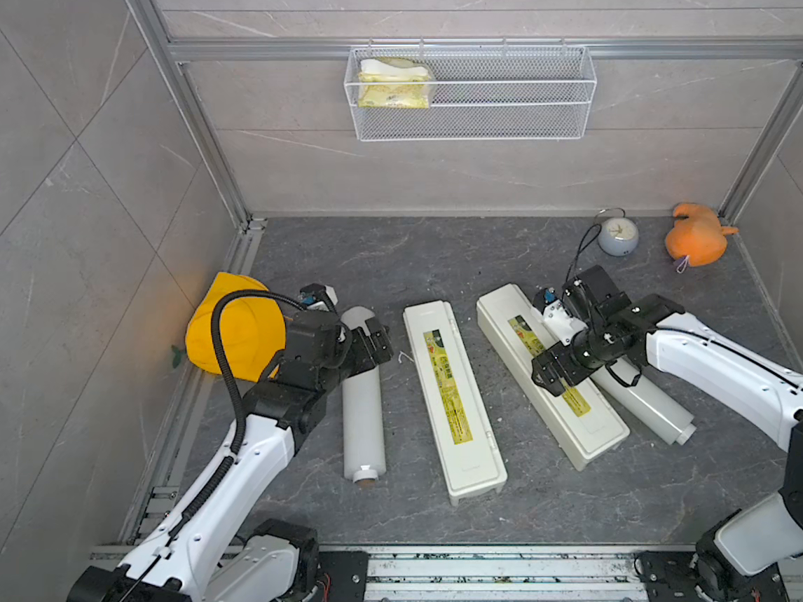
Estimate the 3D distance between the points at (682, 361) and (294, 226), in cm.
93.0
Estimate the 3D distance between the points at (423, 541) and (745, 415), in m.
0.524
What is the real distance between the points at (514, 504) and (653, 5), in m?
0.877
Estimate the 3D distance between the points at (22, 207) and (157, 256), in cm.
29.6
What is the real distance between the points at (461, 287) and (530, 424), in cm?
32.3
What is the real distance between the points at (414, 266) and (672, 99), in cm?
63.7
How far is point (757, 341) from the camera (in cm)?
101.8
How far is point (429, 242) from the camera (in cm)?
119.0
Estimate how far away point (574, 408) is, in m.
0.832
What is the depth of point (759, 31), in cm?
92.5
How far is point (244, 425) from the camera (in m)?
0.545
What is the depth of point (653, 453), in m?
0.876
